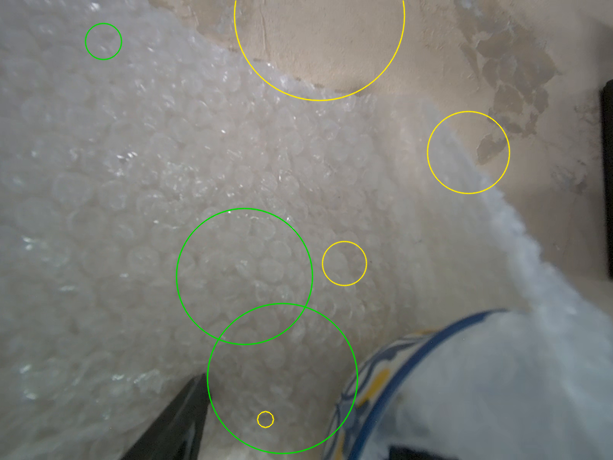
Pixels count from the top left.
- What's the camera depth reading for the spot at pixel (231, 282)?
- 10 centimetres or so.
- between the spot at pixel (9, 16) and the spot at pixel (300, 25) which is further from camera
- Looks like the spot at pixel (300, 25).
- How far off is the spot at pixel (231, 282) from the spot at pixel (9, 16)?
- About 11 centimetres.
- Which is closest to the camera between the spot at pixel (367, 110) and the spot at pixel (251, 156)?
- That's the spot at pixel (251, 156).
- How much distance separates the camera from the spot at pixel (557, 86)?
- The spot at pixel (557, 86) sits about 17 centimetres away.
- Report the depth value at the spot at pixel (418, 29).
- It's about 13 centimetres away.
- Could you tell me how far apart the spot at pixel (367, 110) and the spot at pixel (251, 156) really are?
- 6 centimetres
